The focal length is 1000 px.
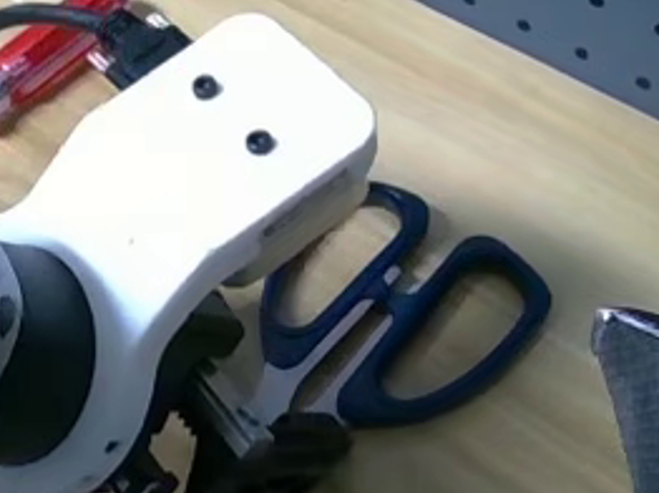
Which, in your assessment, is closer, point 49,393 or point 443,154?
point 49,393

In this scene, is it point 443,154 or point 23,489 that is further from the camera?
point 443,154

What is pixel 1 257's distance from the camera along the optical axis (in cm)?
19.2

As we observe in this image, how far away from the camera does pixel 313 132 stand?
0.23 meters

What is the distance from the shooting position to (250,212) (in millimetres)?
219

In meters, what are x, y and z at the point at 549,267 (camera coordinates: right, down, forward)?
(0.073, 0.007, 0.355)

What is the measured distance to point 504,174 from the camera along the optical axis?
379 mm

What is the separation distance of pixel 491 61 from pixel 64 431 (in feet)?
0.85

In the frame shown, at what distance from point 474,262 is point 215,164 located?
15.0 cm

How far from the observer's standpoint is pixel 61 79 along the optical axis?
0.41 meters

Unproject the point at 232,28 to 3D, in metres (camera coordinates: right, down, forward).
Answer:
(-0.023, -0.052, 0.237)

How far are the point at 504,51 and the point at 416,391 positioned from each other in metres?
0.16

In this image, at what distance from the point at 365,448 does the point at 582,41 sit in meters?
0.19

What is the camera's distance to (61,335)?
0.675ft

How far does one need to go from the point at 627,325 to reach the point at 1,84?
339 millimetres

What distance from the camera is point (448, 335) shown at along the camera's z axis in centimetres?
34.2

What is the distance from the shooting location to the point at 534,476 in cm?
31.3

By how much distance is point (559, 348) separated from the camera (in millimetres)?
338

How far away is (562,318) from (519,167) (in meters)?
0.07

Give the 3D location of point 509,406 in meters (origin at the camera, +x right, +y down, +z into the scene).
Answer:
(0.055, 0.050, 0.327)
